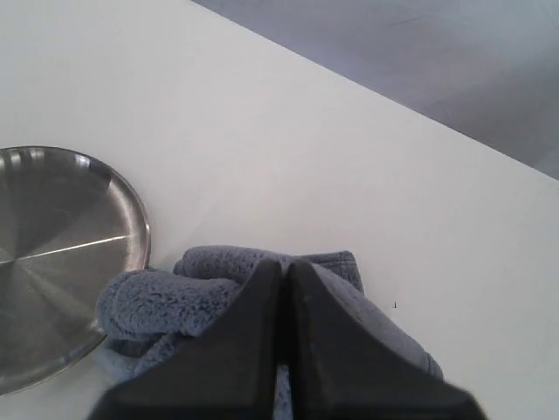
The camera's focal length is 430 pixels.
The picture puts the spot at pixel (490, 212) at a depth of 578 millimeters.
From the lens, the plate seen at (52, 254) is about 446 millimeters away.
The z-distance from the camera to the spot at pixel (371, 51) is 1158 millimeters.
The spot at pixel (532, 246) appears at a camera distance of 558 millimeters.
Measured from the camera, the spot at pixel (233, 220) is 507 millimeters away.
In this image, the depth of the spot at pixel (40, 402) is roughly 378 millimeters.
